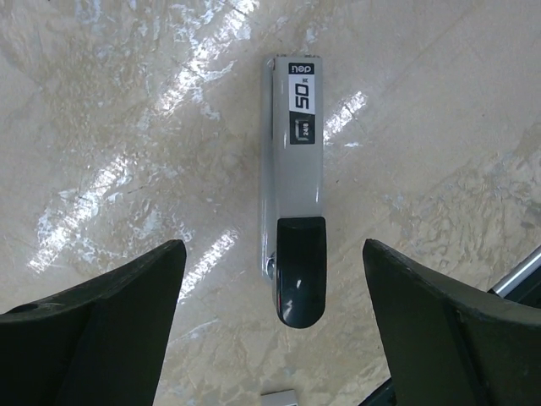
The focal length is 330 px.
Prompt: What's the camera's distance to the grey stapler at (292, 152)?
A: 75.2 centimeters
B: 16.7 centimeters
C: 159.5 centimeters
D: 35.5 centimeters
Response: B: 16.7 centimeters

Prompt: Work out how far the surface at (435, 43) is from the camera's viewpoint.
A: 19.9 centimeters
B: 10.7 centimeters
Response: A: 19.9 centimeters

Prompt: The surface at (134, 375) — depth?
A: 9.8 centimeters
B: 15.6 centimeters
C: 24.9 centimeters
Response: A: 9.8 centimeters

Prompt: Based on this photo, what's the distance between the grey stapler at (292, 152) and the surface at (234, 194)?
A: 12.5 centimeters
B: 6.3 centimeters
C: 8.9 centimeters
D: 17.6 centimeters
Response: B: 6.3 centimeters

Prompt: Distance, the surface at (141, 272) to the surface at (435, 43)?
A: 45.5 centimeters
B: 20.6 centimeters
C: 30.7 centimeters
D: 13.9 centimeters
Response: B: 20.6 centimeters

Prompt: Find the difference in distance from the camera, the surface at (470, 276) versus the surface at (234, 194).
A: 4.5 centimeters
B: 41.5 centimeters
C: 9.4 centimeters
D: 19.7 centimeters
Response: A: 4.5 centimeters

